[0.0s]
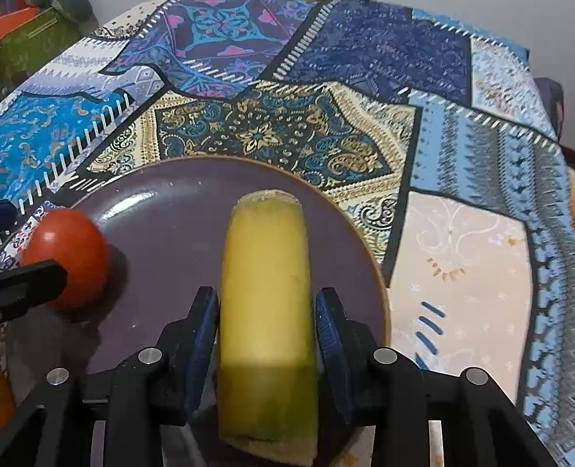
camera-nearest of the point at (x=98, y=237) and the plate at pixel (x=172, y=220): The point at (x=98, y=237).
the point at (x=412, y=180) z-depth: 21.1 centimeters.
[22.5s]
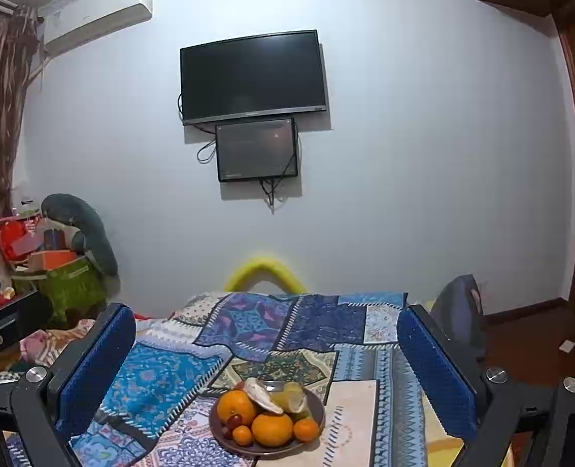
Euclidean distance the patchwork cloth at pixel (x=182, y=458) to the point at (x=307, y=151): 140.4 centimeters.
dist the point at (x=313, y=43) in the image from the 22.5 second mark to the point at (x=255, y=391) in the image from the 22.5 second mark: 151.3 centimeters.
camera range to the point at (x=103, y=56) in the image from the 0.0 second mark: 30.3 centimeters.
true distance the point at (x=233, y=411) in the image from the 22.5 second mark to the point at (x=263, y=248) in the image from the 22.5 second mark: 121.9 centimeters.
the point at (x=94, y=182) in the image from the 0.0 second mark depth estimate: 19.3 centimeters.
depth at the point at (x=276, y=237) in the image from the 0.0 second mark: 13.1 centimeters.
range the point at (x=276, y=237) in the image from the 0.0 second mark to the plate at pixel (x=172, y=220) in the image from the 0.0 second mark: 7.3 centimeters.
